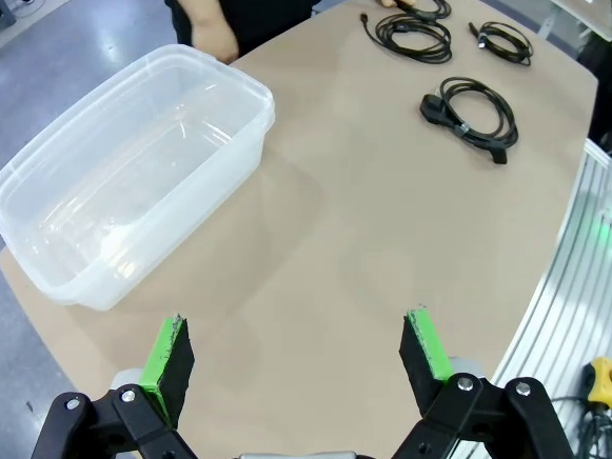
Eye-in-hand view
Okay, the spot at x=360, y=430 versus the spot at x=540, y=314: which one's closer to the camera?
Looks like the spot at x=360, y=430.
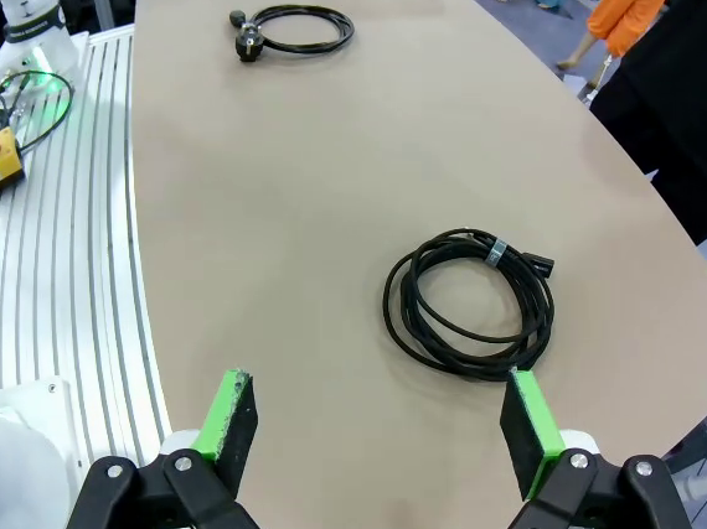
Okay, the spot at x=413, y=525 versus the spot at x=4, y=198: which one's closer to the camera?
Looks like the spot at x=413, y=525.
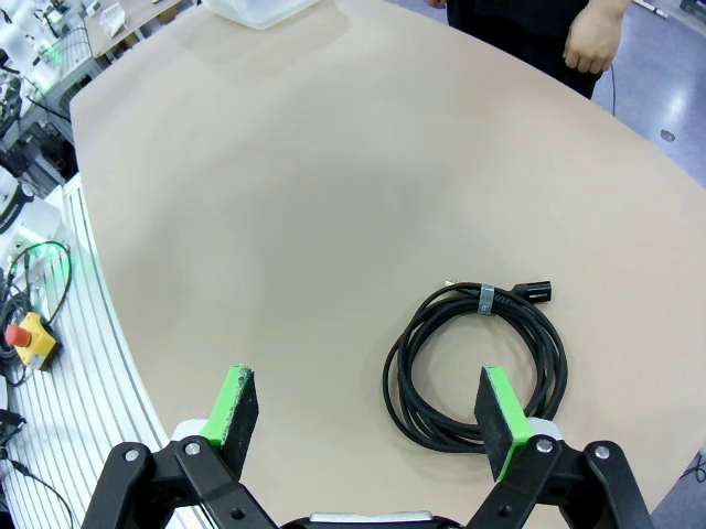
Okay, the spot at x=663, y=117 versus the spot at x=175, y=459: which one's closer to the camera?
Looks like the spot at x=175, y=459.
